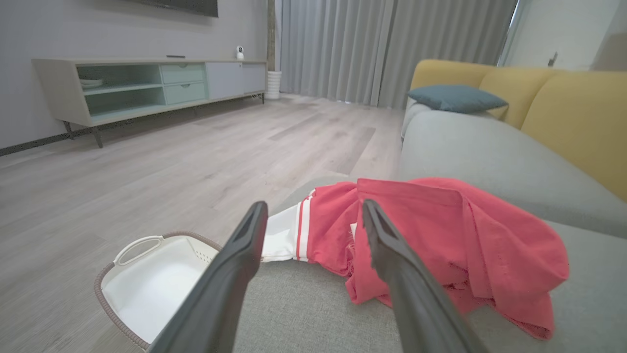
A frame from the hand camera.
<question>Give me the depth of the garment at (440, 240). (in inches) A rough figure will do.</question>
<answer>about 9 inches</answer>
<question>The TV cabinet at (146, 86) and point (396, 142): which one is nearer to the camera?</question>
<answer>the TV cabinet at (146, 86)</answer>
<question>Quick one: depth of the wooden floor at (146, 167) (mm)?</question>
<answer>about 1283 millimeters</answer>
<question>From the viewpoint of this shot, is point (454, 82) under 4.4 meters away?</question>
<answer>yep</answer>
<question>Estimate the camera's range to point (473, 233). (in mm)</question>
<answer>about 194 millimeters</answer>
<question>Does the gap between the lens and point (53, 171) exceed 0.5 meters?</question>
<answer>yep</answer>
